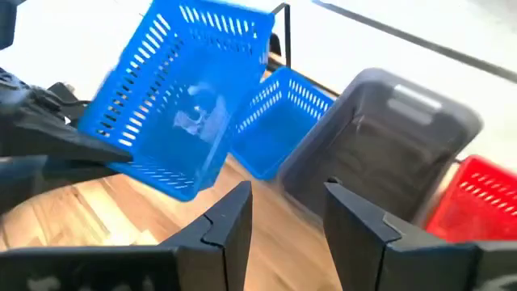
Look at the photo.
The red basket at 477,201: how far in front of the fingers, along the direction the hand points? Answer in mm.

186

lateral delta fingertips to the red basket at 477,201
Answer in mm.

259 right

What lateral offset separates the smoky grey basket at 380,138 from the gripper's fingertips? Answer in mm.

172 right

Along the approach direction, how far is the smoky grey basket at 380,138 past the fingertips? Answer in mm.

294

